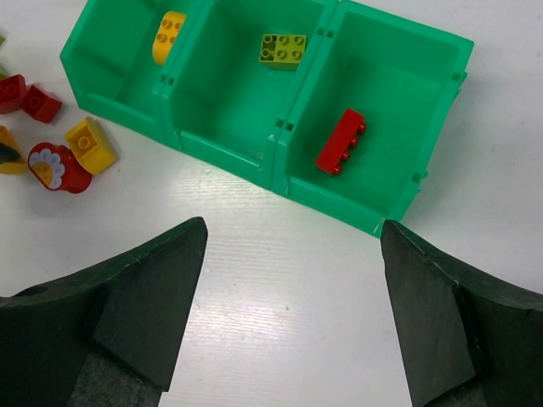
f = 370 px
Prompt: How far laterally do the gripper fingers have to travel to be aligned with the green tray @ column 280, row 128?
Response: Left: 1.7 cm

Prompt: Given the gripper's current pointing direction, how far ahead of the fingertips is the green tray?
Response: 15.0 cm

